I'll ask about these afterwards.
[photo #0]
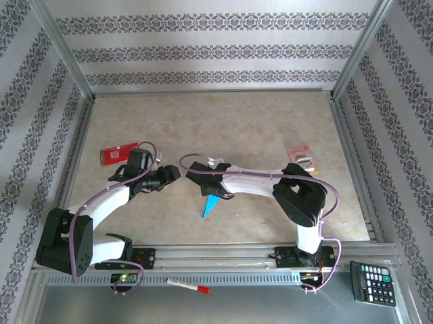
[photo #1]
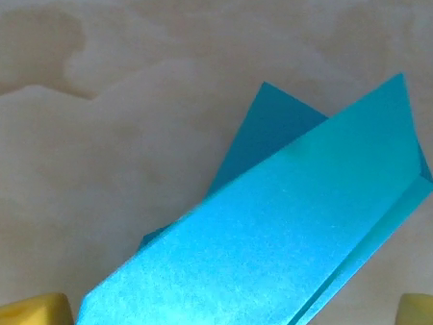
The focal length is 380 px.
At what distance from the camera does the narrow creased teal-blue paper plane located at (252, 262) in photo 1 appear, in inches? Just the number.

3.0

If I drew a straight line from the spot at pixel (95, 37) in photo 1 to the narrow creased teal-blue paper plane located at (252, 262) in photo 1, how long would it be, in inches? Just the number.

3.3

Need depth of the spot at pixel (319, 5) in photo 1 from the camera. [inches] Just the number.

4.8

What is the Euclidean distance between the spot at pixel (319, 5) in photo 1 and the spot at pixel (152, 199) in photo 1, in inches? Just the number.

3.3

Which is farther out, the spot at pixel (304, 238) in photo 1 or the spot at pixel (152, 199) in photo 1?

spot at pixel (152, 199) in photo 1

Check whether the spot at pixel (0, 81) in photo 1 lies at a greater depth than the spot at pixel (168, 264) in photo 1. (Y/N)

Y.

